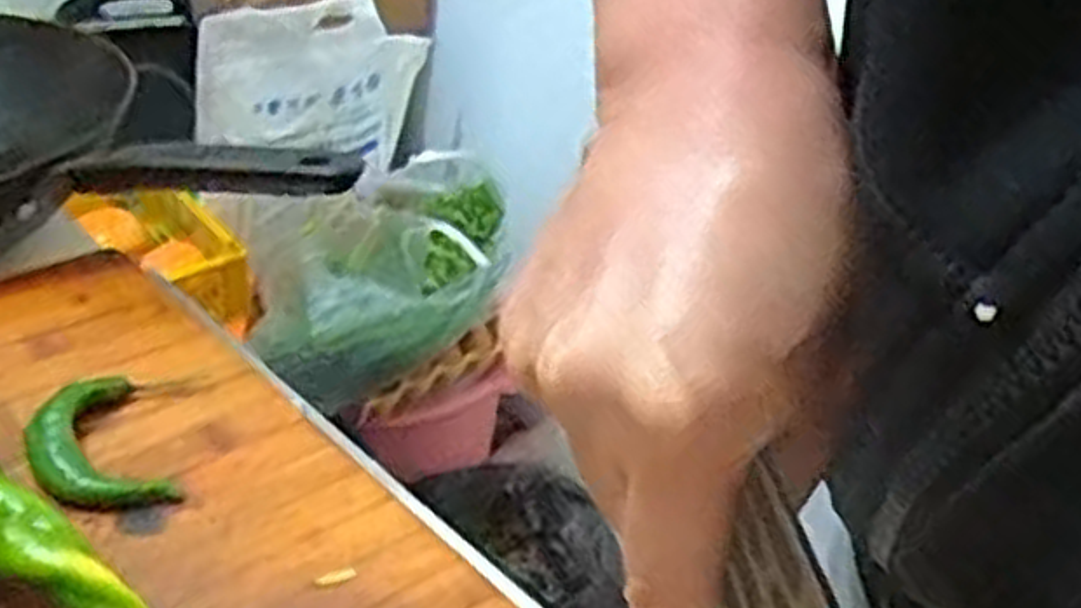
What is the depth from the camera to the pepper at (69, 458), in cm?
49.5
